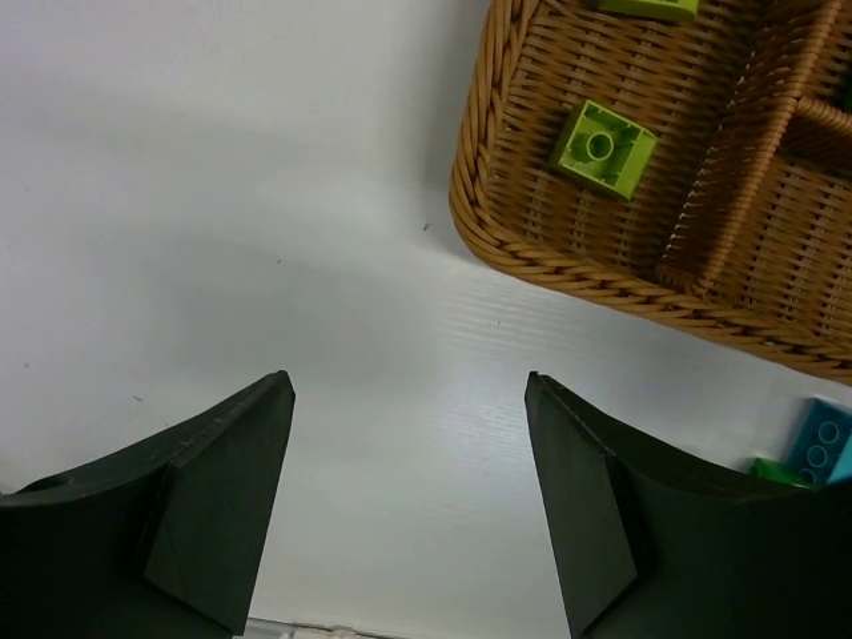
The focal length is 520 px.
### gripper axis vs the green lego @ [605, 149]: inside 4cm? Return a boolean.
False

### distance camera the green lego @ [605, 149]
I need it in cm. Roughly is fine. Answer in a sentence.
The scene depth at the green lego @ [605, 149] is 25cm.

